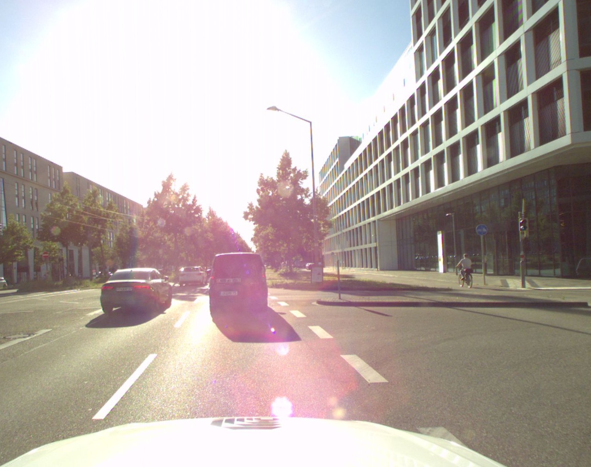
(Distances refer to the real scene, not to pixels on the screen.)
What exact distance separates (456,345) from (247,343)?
11.7ft

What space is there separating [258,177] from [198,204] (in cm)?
637

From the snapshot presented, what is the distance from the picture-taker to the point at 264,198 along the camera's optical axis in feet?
126

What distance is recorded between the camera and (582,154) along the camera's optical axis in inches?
949

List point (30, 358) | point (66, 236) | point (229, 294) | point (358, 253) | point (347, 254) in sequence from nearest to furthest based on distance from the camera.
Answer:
point (30, 358)
point (229, 294)
point (66, 236)
point (358, 253)
point (347, 254)

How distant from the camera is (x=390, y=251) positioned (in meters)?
55.7

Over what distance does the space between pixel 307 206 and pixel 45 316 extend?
27773 mm

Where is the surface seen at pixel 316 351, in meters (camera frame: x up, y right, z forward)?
(-1.91, 0.30, 6.87)

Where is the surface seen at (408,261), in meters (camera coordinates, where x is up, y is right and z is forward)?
(-3.62, 14.06, 55.92)

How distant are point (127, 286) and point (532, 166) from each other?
23.9m

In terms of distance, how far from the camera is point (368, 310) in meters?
12.1

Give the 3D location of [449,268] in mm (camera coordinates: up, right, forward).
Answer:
(-3329, 13934, 41076)

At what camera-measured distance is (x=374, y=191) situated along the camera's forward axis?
56.8 meters

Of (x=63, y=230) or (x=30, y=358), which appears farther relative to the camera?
(x=63, y=230)

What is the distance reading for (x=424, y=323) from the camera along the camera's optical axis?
959 centimetres

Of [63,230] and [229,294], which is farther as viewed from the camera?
[63,230]

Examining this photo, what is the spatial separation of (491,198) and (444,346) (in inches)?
1146

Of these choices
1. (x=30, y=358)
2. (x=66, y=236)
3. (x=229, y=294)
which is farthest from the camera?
(x=66, y=236)

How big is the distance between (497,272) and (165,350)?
1192 inches

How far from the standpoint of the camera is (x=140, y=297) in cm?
1169

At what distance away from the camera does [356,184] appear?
67572mm

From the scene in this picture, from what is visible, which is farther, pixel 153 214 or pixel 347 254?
pixel 347 254

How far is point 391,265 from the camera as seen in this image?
182 feet
